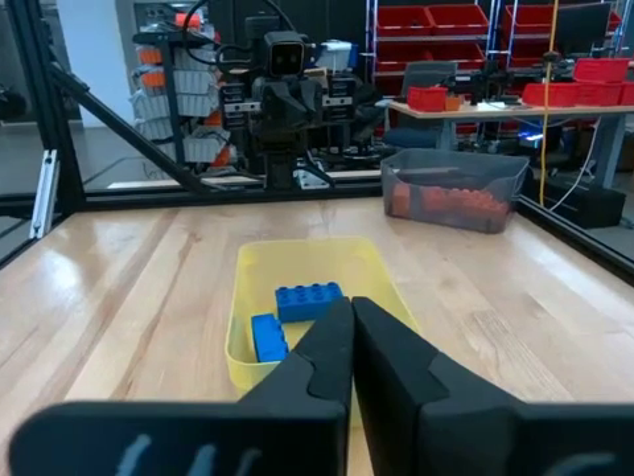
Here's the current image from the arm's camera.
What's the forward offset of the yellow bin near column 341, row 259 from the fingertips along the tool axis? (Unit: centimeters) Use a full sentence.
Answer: The approach depth from the fingertips to the yellow bin near column 341, row 259 is about 29.1 cm.
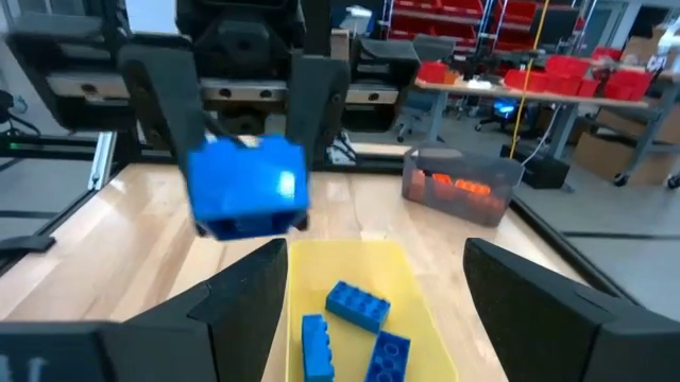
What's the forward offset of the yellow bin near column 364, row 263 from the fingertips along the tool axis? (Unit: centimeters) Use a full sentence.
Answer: The approach depth from the fingertips to the yellow bin near column 364, row 263 is about 24.5 cm.
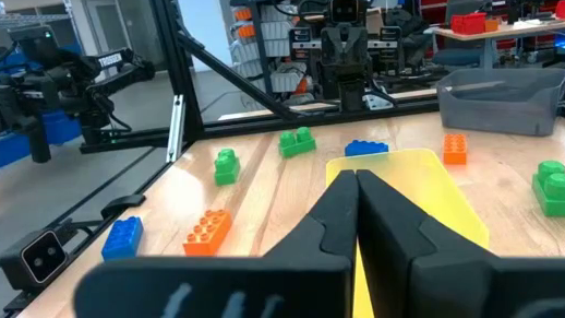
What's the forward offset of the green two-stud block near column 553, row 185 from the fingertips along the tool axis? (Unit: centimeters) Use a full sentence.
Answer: The approach depth from the fingertips to the green two-stud block near column 553, row 185 is about 22.5 cm.
